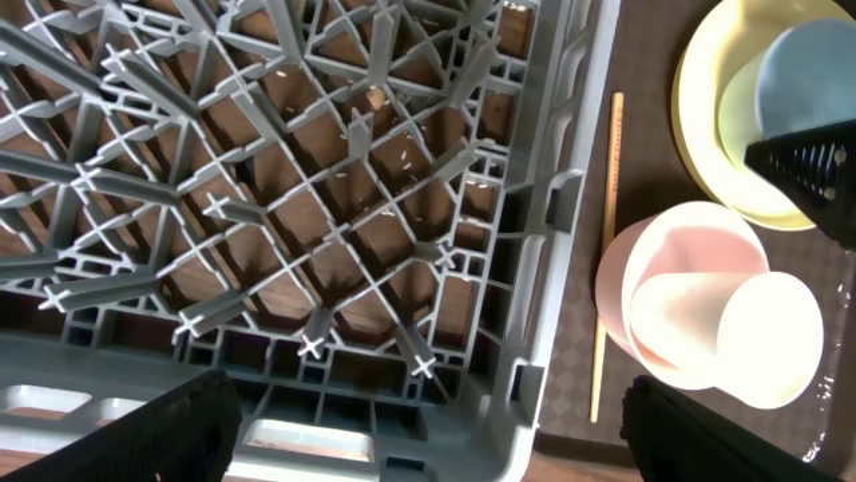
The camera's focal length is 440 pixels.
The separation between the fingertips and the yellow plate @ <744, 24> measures 38.8 centimeters.
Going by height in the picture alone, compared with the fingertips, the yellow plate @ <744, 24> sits higher.
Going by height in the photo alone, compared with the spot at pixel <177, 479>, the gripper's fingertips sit higher.
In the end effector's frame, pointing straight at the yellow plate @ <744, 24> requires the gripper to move up.
